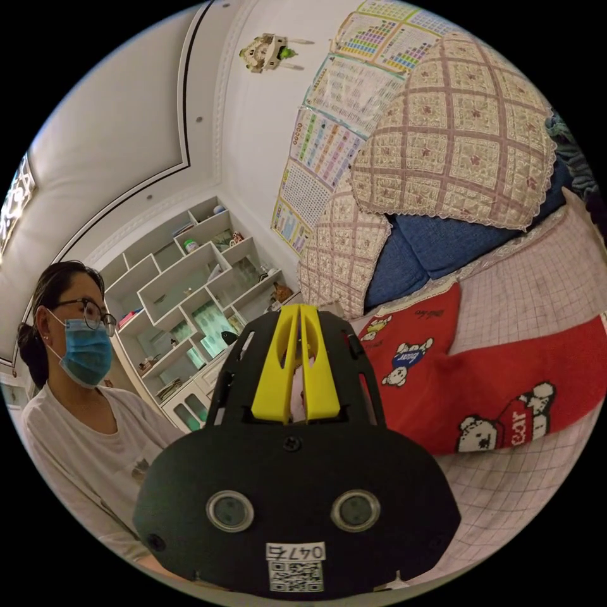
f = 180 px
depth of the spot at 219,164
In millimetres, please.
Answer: 2035 mm
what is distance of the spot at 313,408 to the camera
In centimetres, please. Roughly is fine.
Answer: 6 cm
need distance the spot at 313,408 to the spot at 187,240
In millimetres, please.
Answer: 2785 mm
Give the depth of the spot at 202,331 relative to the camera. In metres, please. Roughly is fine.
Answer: 2.18 m
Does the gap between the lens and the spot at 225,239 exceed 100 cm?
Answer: yes
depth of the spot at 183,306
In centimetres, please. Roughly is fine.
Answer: 190 cm
